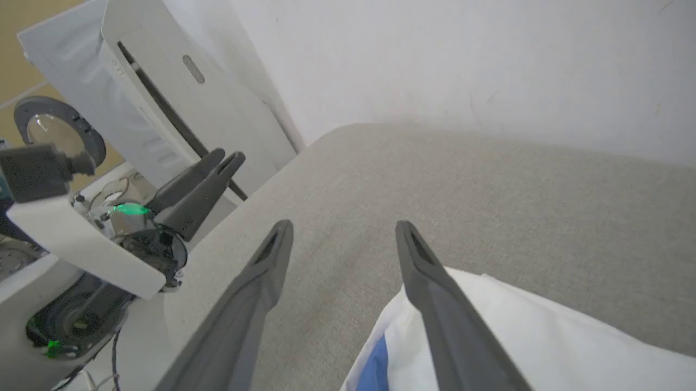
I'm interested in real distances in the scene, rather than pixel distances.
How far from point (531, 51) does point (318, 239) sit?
415mm

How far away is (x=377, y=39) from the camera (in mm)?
528

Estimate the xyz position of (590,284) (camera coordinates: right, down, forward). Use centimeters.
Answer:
(17.2, 4.8, 18.5)

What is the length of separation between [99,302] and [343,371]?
195mm

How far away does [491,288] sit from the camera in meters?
0.21

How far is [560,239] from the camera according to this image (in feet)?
0.71

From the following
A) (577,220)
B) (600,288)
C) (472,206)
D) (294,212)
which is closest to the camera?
(600,288)

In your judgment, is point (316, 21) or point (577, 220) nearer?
point (577, 220)

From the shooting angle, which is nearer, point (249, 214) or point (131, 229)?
point (131, 229)

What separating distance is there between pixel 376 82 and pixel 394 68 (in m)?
0.07

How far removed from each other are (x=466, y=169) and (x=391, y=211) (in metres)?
0.11

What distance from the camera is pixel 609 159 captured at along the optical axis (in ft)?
0.84

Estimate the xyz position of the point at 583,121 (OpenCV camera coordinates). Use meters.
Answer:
(0.368, -0.148, 0.407)

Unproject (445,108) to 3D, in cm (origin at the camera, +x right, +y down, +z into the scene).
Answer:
(19.8, -22.2, 54.8)

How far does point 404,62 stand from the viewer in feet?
1.74

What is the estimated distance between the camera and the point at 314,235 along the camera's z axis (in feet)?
1.17

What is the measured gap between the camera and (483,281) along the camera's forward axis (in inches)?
8.57

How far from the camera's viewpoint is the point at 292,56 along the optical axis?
716 mm

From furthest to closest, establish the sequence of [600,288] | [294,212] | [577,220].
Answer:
1. [294,212]
2. [577,220]
3. [600,288]

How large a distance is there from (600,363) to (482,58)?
454 millimetres

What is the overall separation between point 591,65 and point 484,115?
0.565 ft

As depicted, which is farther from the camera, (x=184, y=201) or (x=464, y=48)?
(x=464, y=48)

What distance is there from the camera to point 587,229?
214 millimetres
